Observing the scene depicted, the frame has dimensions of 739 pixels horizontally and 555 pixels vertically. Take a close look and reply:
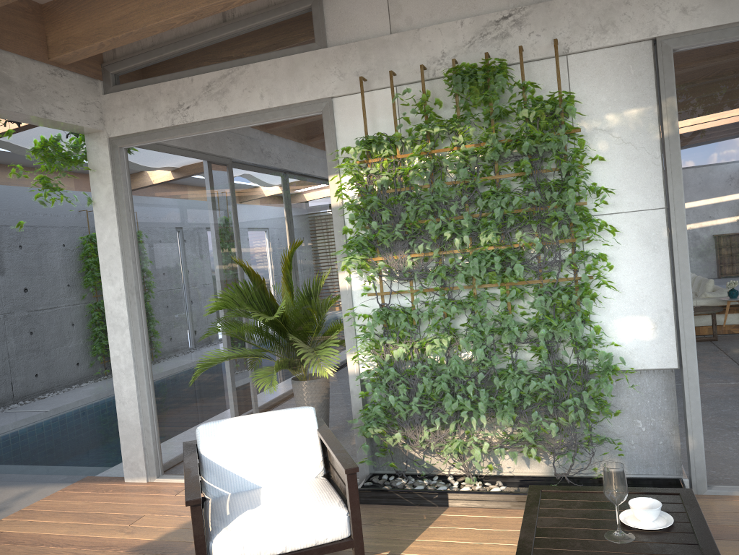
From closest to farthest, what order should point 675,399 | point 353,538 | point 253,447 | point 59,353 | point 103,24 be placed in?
point 353,538
point 253,447
point 675,399
point 103,24
point 59,353

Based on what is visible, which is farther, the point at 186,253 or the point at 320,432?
the point at 186,253

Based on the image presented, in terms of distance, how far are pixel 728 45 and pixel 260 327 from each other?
3403mm

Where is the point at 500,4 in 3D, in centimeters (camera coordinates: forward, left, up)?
(392, -80, 167)

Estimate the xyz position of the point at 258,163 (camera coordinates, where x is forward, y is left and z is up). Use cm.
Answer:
(452, 79, 80)

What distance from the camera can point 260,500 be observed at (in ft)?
10.6

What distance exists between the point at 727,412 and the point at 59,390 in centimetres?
904

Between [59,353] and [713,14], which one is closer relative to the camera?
[713,14]

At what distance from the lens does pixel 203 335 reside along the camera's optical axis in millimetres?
4761

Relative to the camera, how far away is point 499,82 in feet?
12.1

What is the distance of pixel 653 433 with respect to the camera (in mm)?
3880

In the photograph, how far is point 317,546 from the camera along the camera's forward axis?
3026 millimetres

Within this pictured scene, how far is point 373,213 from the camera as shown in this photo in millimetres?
4124

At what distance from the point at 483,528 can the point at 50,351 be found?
26.4 feet

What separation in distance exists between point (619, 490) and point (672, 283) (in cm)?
171

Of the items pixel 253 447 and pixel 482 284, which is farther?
pixel 482 284

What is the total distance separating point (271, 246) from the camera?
454cm

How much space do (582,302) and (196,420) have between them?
9.63 feet

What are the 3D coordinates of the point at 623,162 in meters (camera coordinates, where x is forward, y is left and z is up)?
(3.76, -1.50, 0.68)

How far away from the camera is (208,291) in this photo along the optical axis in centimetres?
472

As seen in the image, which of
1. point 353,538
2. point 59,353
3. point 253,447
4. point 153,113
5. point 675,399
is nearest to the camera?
point 353,538

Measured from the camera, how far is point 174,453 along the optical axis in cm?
491

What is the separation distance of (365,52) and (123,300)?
102 inches
